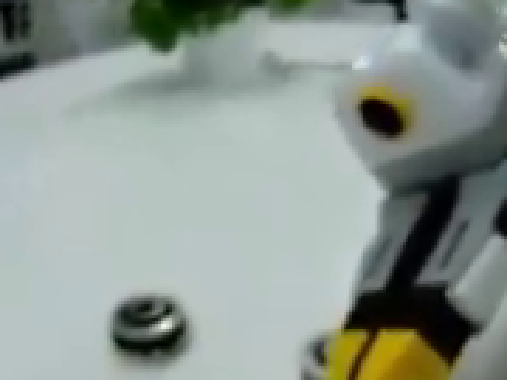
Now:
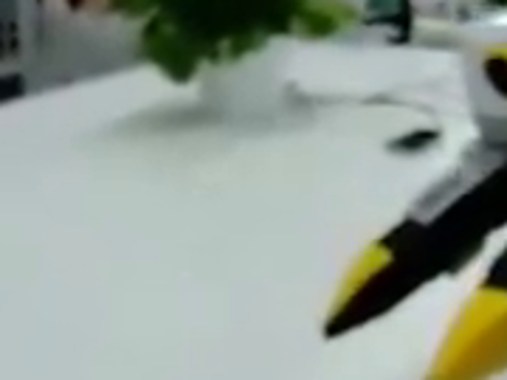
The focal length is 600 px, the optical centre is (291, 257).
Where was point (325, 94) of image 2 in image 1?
[300, 62]
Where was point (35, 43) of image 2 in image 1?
[45, 23]
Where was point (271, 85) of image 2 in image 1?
[249, 55]
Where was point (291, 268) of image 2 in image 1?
[225, 196]
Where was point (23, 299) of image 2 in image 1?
[6, 222]
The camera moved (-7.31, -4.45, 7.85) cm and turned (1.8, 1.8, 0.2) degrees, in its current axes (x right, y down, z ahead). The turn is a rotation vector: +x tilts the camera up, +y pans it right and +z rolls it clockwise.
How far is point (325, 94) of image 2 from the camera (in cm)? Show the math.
In image 1: (300, 62)
Lens distortion: too large to triangulate
Depth by eye ≈ 104.9 cm
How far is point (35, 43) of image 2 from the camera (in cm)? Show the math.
In image 1: (45, 23)
Lens distortion: too large to triangulate
Depth by eye ≈ 230.1 cm
